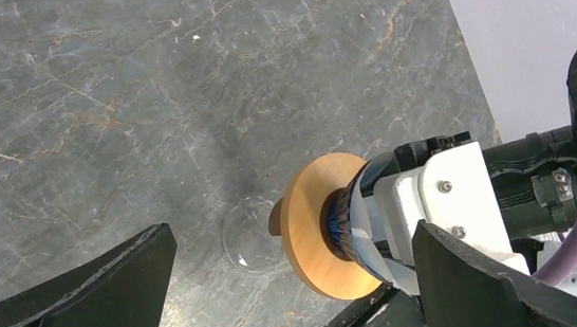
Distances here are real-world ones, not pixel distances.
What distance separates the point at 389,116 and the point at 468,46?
0.274m

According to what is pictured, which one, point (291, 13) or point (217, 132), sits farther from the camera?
point (291, 13)

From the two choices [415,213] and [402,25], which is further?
[402,25]

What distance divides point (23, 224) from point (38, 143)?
6.8 centimetres

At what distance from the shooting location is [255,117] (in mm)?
516

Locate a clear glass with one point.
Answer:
(249, 237)

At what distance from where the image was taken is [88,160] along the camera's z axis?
1.331ft

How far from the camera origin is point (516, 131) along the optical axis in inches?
32.38

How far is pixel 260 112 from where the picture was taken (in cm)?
52.1

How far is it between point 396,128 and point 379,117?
0.114 ft

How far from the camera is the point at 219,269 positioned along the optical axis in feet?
1.510

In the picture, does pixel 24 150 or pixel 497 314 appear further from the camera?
pixel 24 150

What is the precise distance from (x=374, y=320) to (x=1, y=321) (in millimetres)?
545

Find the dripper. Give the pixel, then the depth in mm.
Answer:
(336, 226), 342 mm

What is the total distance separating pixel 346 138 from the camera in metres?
0.592

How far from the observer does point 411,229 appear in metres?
0.191

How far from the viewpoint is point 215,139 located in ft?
1.581

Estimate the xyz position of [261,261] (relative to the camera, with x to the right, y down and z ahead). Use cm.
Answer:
(-2.9, 10.6, 48.9)

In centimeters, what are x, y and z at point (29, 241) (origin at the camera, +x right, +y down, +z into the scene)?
(-20.9, 6.3, 36.9)
